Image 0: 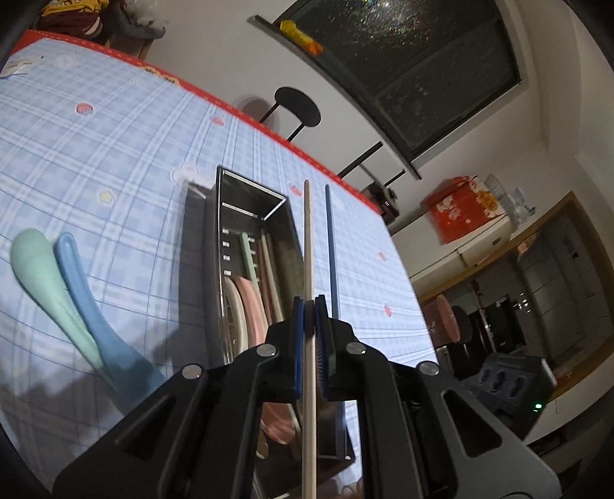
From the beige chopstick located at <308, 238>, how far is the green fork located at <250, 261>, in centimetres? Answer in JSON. {"result_cm": 9}
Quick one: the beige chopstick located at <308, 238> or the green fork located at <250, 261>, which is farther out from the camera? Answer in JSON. {"result": "green fork"}
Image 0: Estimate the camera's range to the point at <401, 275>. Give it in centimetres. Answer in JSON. {"result_cm": 58}
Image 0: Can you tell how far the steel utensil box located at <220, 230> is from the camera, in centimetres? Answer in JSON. {"result_cm": 18}
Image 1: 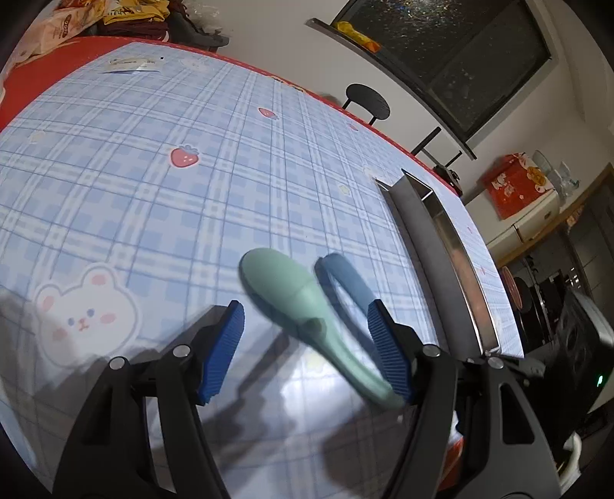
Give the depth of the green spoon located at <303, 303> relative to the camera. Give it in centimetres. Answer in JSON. {"result_cm": 13}
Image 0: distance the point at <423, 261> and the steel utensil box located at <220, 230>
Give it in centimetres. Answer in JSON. {"result_cm": 182}
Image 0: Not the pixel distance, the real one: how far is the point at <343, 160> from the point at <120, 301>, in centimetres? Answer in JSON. {"result_cm": 149}
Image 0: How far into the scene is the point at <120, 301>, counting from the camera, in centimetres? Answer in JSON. {"result_cm": 12}
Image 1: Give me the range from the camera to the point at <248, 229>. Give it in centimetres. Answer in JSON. {"result_cm": 16}
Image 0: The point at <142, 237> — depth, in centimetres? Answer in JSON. {"result_cm": 16}
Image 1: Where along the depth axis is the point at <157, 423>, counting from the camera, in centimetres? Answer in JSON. {"result_cm": 7}
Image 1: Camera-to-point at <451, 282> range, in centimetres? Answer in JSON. {"result_cm": 23}
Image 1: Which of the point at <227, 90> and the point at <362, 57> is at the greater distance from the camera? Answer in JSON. {"result": "point at <362, 57>"}
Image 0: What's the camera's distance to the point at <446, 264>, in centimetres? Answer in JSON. {"result_cm": 158}
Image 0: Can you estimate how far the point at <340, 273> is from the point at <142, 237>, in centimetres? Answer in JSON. {"result_cm": 28}
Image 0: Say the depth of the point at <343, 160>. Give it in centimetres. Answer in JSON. {"result_cm": 145}
